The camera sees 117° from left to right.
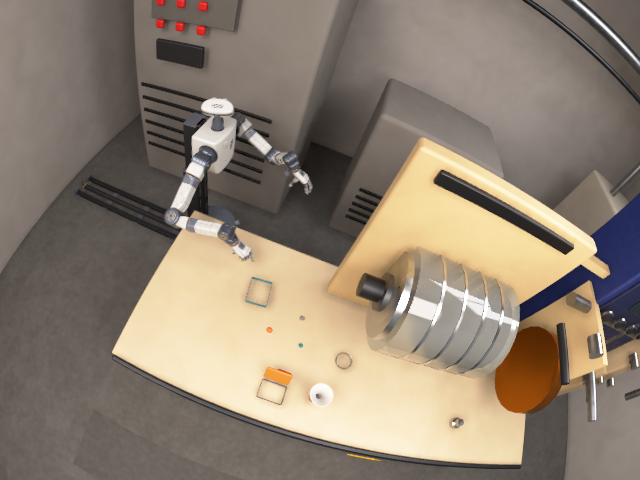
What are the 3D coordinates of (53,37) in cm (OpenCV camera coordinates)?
(-223.6, -169.9, 154.6)

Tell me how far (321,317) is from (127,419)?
1.66 metres

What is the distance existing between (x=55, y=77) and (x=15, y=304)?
204.5 centimetres

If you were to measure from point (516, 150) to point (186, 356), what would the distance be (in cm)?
380.0

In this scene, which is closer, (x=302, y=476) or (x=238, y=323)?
(x=238, y=323)

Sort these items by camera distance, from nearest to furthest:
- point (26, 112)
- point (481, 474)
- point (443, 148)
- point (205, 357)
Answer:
1. point (443, 148)
2. point (205, 357)
3. point (26, 112)
4. point (481, 474)

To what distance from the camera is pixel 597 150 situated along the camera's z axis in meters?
2.62

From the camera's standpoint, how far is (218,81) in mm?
2027

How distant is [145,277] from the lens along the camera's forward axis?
93.08 inches

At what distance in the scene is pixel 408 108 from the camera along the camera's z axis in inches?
87.54

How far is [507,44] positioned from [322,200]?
257.2 centimetres

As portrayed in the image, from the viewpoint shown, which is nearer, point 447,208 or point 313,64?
point 447,208

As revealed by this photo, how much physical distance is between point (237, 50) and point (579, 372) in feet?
8.91

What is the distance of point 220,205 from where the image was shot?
2973 millimetres

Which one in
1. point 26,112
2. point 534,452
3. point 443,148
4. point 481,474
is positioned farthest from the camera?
point 534,452

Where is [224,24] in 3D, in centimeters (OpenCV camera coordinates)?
(-61.2, -138.1, 161.6)

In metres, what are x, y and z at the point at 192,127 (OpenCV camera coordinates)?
(-0.743, -0.656, 1.644)

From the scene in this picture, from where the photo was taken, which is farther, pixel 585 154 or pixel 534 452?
pixel 585 154

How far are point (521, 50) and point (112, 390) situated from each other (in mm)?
4633

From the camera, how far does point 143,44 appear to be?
1846 millimetres

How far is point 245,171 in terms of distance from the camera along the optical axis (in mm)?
2696

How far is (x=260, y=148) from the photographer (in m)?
1.95

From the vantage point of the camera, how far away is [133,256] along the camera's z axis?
2.43 metres
